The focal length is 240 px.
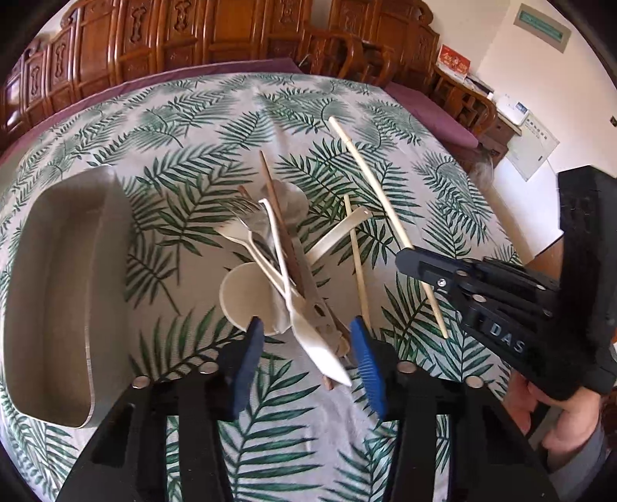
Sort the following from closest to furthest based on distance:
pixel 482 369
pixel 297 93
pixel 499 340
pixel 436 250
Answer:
pixel 499 340 → pixel 482 369 → pixel 436 250 → pixel 297 93

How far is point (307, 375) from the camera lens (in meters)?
0.153

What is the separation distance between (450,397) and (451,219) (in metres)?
0.276

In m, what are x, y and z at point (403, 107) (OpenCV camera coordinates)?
(0.235, -0.383, 0.462)

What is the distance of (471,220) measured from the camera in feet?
0.938

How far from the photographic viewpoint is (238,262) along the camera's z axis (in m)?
0.184

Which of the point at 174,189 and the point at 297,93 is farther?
the point at 297,93

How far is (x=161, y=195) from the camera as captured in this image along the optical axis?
0.197m

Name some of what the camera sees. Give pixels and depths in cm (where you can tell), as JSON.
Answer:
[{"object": "white spoon bowl", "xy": [320, 348], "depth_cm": 12.6}, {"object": "round cream spoon", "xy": [243, 294], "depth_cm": 15.0}, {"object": "chopstick", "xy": [370, 178]}, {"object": "leaf-print tablecloth", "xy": [174, 116], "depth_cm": 27.0}, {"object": "grey oblong tray", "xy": [58, 290]}]

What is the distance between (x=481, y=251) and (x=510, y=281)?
0.579ft

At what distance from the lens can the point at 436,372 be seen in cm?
17.0

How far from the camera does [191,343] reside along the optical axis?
146mm

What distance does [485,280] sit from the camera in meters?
0.130

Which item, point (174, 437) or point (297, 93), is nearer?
point (174, 437)

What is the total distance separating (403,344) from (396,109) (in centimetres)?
51.7

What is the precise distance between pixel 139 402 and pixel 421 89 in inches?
64.74

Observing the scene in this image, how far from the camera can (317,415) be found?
14.0 centimetres

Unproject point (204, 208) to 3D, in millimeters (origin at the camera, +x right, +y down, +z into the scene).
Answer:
(-96, -50, 202)
